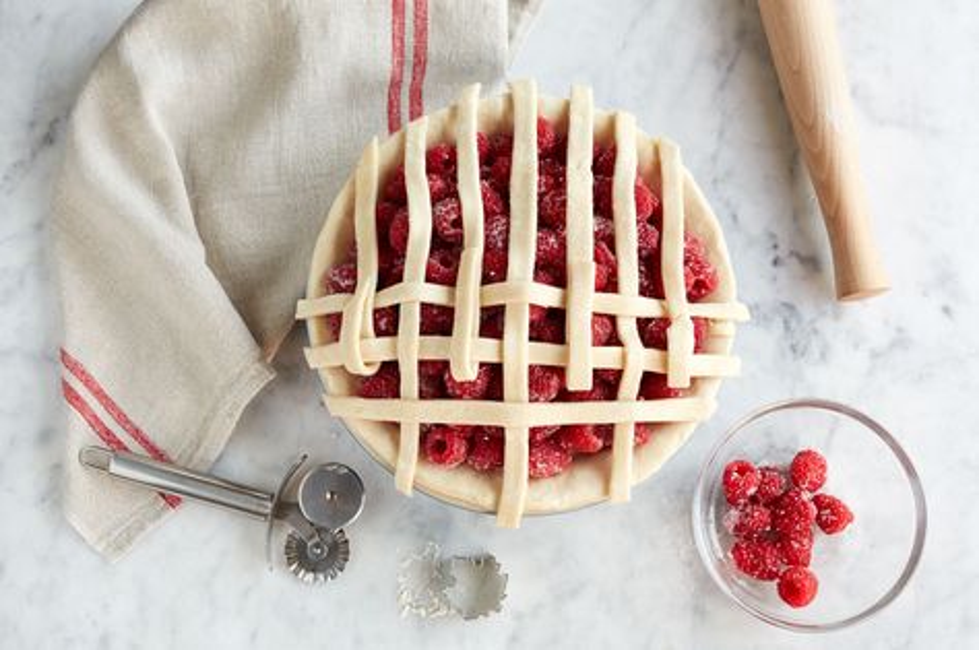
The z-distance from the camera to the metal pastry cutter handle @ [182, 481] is 3.9 feet.
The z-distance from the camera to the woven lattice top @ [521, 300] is 3.5 feet.
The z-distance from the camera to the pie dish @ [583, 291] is 3.5 feet.
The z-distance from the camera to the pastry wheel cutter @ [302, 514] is 4.0 feet.
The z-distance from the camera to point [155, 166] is 4.0 feet.
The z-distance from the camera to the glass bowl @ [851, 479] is 4.1 feet.
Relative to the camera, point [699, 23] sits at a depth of 4.2 feet.
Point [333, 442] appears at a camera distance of 4.1 feet.
